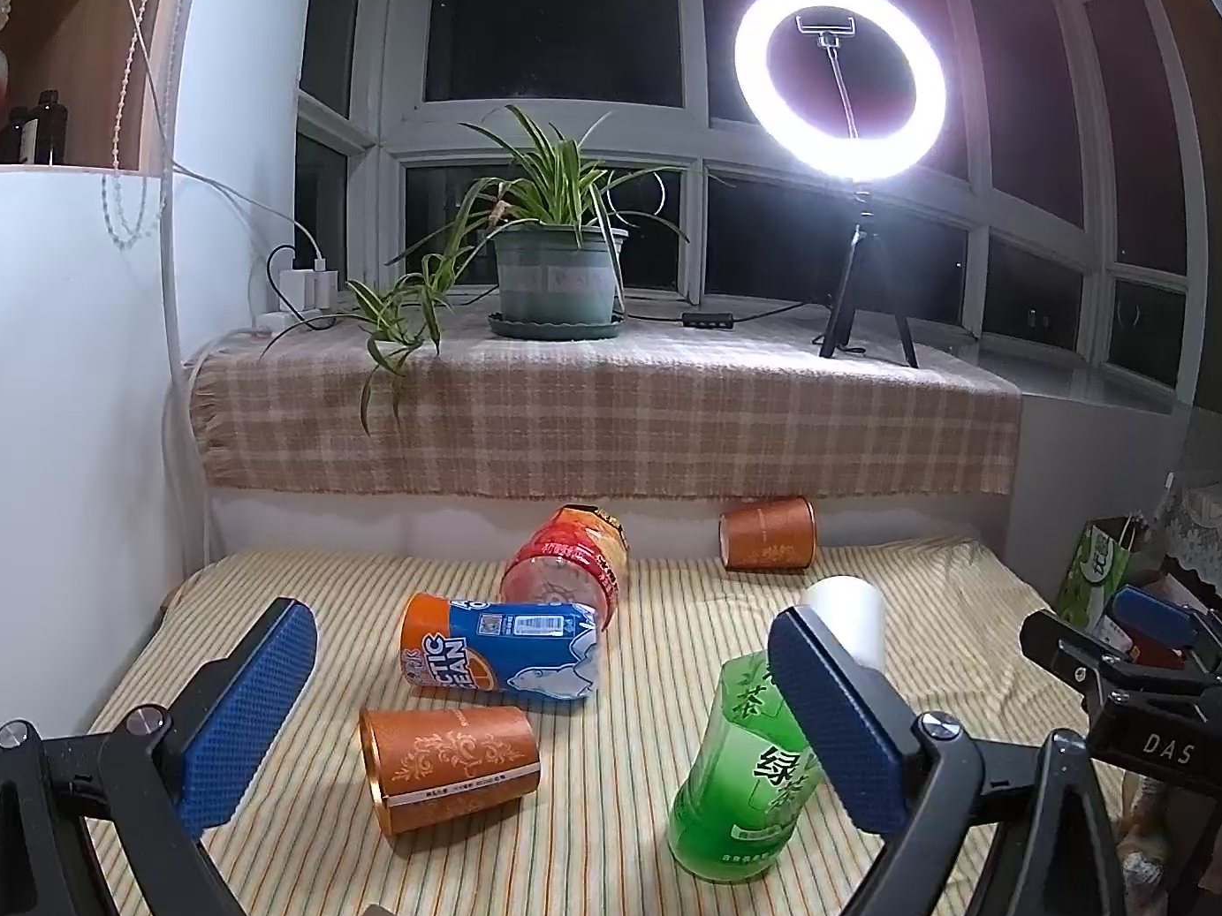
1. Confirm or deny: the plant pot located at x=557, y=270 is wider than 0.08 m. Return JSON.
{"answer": true}
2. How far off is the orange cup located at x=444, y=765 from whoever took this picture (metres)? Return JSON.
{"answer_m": 0.225}
